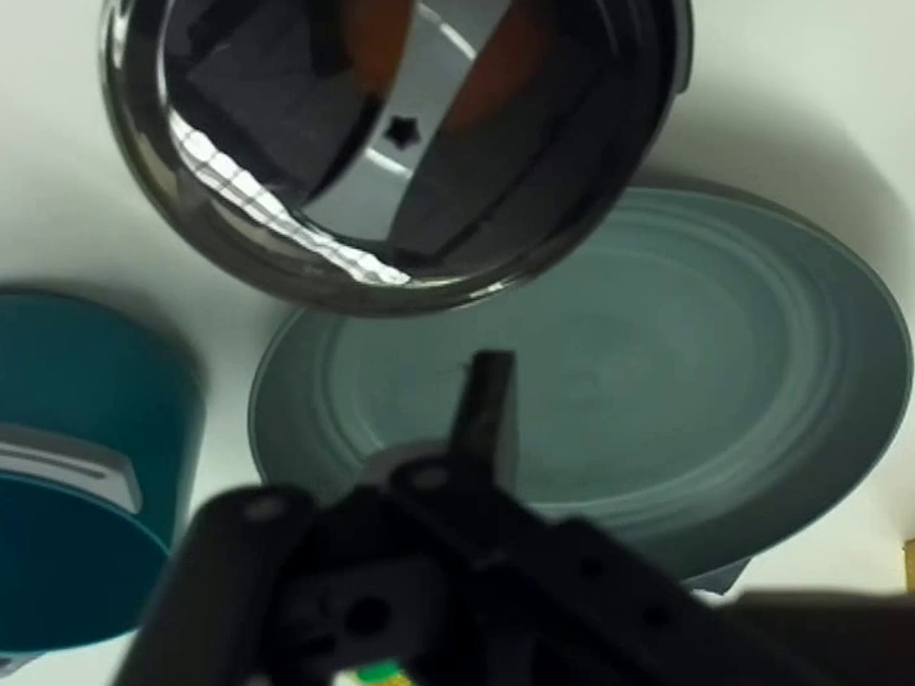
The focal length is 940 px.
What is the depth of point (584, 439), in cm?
41.9
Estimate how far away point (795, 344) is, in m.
0.385
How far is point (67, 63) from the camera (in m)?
0.281
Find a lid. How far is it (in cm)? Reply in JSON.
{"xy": [272, 142], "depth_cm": 20.3}
